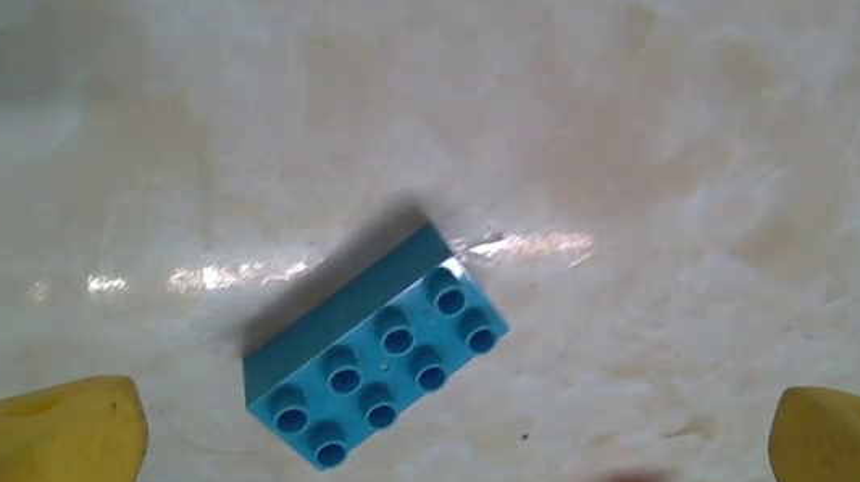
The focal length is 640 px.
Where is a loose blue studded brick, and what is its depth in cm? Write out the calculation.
Pixel: (376, 365)
Opposite edges: (269, 428), (471, 275)
Span in pixels = √((471 − 269)² + (428 − 275)²) = 253 px
Actual span ≈ 6.1 cm
Depth = focal length × actual span / span in pixels = 640 × 6.1 / 253 = 15.4 cm
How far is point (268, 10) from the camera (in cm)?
14.1
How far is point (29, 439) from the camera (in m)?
0.071
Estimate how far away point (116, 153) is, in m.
0.141
